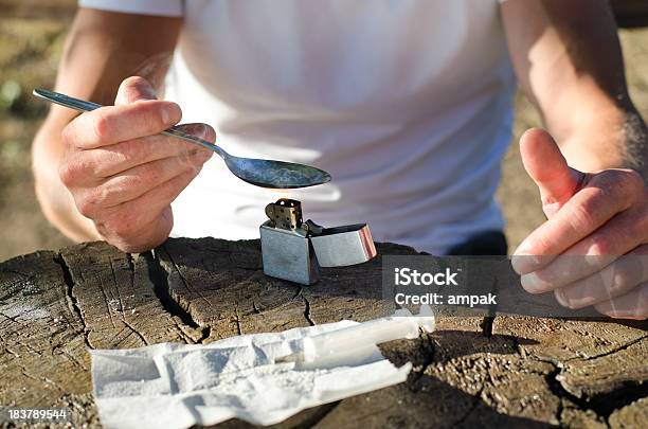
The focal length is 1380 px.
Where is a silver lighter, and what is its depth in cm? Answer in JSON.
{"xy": [308, 244], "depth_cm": 86.7}
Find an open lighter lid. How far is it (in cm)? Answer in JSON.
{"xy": [343, 246], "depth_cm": 87.8}
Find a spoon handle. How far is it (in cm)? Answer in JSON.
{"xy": [94, 106], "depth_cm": 89.2}
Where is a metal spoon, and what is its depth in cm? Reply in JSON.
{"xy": [234, 163], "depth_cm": 88.9}
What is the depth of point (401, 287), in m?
0.867
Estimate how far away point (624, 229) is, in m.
0.828
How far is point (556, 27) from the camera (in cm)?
108.7
